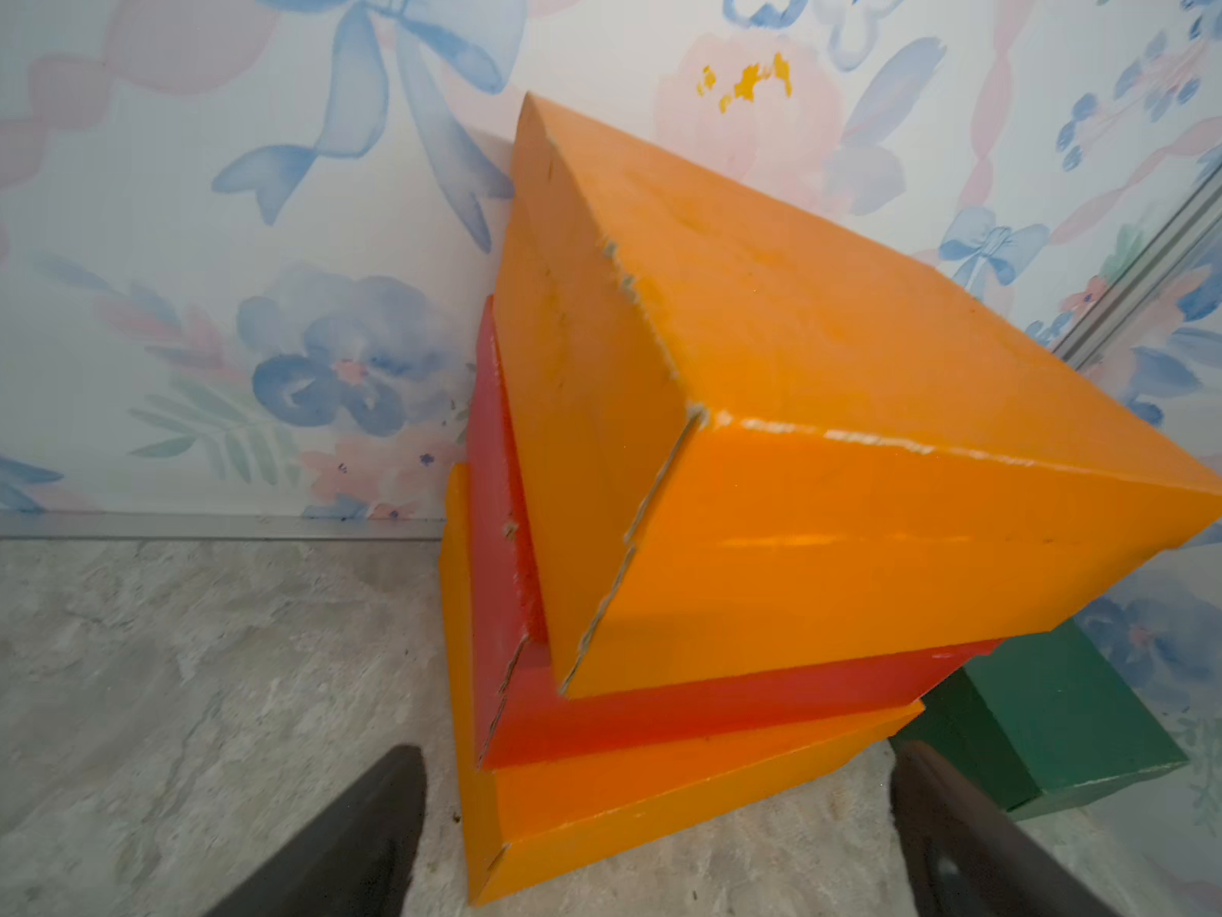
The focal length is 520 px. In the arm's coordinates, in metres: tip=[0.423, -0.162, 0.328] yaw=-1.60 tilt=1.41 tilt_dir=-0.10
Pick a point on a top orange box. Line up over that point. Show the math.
Top orange box: pixel (819, 470)
Spot straight below the gripper: below the image
Offset right in the image: about 0.028 m
Offset up in the image: about 0.058 m
Image right, in the arm's axes = (cos(yaw), sin(yaw)) = (cos(-1.60), sin(-1.60)) = (-0.029, -1.000)
Image up, in the arm's axes = (-sin(yaw), cos(yaw)) = (1.000, -0.029)
Move = offset right * image right + offset up * image up = 0.028 * (-0.029, -1.000) + 0.058 * (1.000, -0.029) = (0.057, -0.030) m
Target = tip + move = (0.423, -0.162) + (0.057, -0.030) = (0.480, -0.192) m
Length of the move = sqrt(0.057^2 + (-0.030)^2) = 0.064 m
Lined up before moving (within 0.02 m)? 0.064 >= 0.02, so no
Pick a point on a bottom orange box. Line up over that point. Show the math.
Bottom orange box: pixel (552, 816)
Spot straight below the gripper: below the image
Offset right in the image: about 0.017 m
Offset up in the image: about 0.065 m
Image right, in the arm's axes = (cos(yaw), sin(yaw)) = (cos(-1.60), sin(-1.60)) = (-0.029, -1.000)
Image up, in the arm's axes = (-sin(yaw), cos(yaw)) = (1.000, -0.029)
Move = offset right * image right + offset up * image up = 0.017 * (-0.029, -1.000) + 0.065 * (1.000, -0.029) = (0.065, -0.019) m
Target = tip + move = (0.423, -0.162) + (0.065, -0.019) = (0.488, -0.181) m
Length of the move = sqrt(0.065^2 + (-0.019)^2) = 0.068 m
Lined up before moving (within 0.02 m)? 0.068 >= 0.02, so no
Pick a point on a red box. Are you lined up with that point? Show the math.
Red box: pixel (532, 726)
Spot straight below the gripper: below the image
Offset right in the image: about -0.007 m
Offset up in the image: about 0.078 m
Image right, in the arm's axes = (cos(yaw), sin(yaw)) = (cos(-1.60), sin(-1.60)) = (-0.029, -1.000)
Image up, in the arm's axes = (-sin(yaw), cos(yaw)) = (1.000, -0.029)
Move = offset right * image right + offset up * image up = -0.007 * (-0.029, -1.000) + 0.078 * (1.000, -0.029) = (0.078, 0.005) m
Target = tip + move = (0.423, -0.162) + (0.078, 0.005) = (0.501, -0.157) m
Length of the move = sqrt(0.078^2 + 0.005^2) = 0.078 m
Lined up (within 0.02 m)? 0.078 >= 0.02, so no
